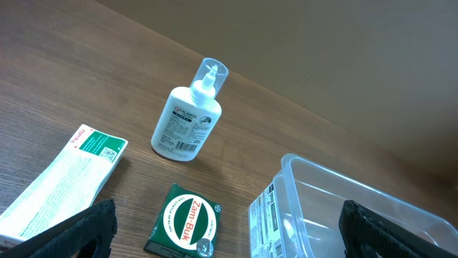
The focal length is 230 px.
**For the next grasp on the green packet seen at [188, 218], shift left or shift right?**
It's left for the green packet seen at [188, 218].

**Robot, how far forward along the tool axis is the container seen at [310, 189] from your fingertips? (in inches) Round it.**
7 inches or so.

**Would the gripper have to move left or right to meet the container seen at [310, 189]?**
Right for the container seen at [310, 189].

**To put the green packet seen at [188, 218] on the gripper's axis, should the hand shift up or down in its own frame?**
The gripper should go down.

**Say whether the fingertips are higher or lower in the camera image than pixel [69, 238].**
In the camera image, the fingertips appear higher than pixel [69, 238].

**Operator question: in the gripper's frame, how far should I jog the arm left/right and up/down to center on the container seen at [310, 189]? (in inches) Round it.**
The gripper should go 4 inches to the right and 5 inches down.

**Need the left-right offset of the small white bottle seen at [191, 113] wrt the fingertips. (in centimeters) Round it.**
About 4 centimeters to the left.

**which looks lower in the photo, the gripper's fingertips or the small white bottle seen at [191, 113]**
The gripper's fingertips are lower in the photo.

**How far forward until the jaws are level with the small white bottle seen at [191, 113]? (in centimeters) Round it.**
I'd say 17 centimeters.

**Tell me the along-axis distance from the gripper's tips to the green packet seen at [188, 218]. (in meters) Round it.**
0.10 meters more.

